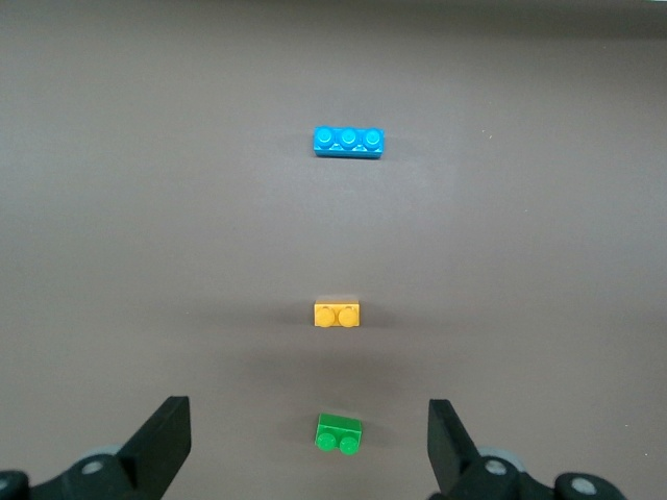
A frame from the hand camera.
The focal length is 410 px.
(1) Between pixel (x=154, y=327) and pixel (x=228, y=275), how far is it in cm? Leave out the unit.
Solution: 13.7
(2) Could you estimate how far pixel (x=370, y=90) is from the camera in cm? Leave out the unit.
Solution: 57.6
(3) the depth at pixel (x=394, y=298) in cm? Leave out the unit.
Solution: 59.4
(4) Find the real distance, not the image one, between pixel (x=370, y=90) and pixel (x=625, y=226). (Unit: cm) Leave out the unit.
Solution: 42.3
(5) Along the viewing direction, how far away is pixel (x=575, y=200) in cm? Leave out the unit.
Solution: 58.5
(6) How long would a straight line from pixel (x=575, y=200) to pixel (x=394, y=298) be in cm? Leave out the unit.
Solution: 30.0
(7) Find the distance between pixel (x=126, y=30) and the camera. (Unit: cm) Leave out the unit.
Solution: 57.1
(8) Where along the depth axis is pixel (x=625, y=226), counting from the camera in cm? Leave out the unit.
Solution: 58.7
